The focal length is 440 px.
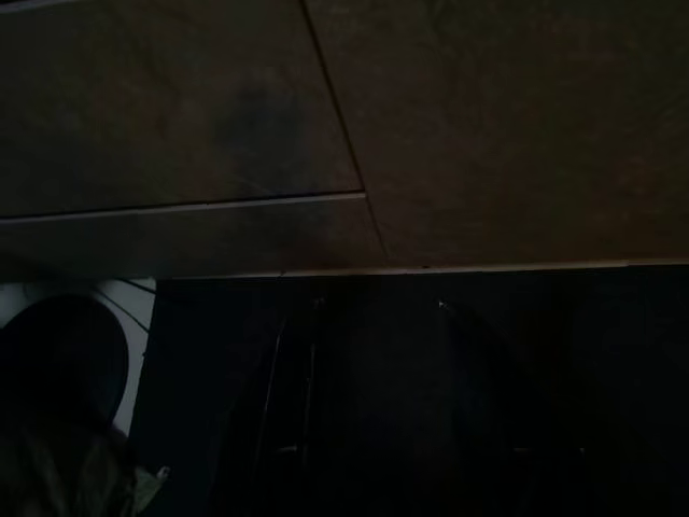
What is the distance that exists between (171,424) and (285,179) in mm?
549

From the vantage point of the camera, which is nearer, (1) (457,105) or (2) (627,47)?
(2) (627,47)

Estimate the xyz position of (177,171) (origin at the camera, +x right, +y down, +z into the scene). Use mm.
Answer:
(-158, -77, 415)

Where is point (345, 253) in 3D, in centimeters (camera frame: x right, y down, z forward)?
(0.3, 0.2, 63.5)

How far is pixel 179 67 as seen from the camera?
287 mm

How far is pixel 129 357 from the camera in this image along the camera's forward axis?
31.93 inches

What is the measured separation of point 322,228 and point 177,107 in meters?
0.246

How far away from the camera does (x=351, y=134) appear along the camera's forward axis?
13.80 inches

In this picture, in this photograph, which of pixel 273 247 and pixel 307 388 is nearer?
pixel 307 388

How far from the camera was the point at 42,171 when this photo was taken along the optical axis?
1.372 ft

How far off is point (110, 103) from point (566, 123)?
0.344 meters

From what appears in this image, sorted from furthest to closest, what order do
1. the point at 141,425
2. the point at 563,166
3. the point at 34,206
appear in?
1. the point at 141,425
2. the point at 34,206
3. the point at 563,166

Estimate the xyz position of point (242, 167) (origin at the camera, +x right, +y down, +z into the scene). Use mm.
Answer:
(-93, -79, 406)

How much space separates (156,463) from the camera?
732 millimetres

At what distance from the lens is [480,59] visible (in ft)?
0.896

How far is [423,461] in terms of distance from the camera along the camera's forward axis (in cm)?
64.5

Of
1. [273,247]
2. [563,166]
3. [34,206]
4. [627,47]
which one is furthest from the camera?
[273,247]

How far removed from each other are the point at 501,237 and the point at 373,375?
0.997ft

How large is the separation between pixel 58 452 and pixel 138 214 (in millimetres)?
424

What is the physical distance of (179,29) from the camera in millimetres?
258

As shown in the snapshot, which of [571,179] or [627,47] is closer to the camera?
[627,47]

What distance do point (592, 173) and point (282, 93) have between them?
28.8cm

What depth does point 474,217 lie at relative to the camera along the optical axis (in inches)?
19.40
